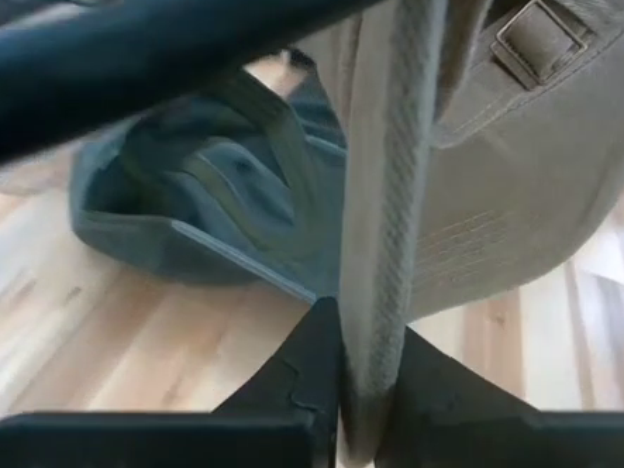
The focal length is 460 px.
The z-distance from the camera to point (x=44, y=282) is 11 inches.
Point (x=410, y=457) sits 3 inches from the camera.
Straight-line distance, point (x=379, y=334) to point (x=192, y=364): 8 inches.
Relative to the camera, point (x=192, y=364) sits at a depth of 10 inches.
